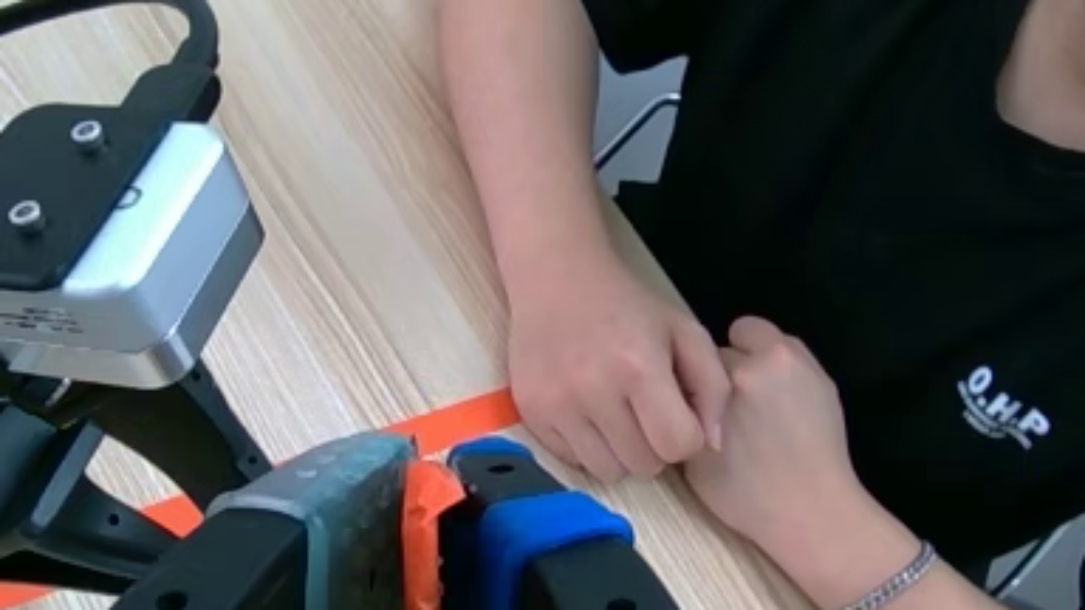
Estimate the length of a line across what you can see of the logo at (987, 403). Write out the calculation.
True span ≈ 4.8 cm
Edge pixels: (962, 381), (1032, 443)
Span in pixels = √((1032 − 962)² + (443 − 381)²) = 94 px
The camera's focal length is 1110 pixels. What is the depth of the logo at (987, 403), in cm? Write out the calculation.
Depth = focal length × true span ÷ span in pixels = 1110 × 4.8 ÷ 94 = 56.7 cm
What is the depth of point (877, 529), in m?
0.550
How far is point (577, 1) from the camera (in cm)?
62.3
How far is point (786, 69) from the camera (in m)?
0.597
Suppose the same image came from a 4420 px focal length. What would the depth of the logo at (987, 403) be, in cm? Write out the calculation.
Depth = focal length × true span ÷ span in pixels = 4420 × 4.8 ÷ 94 = 225.7 cm
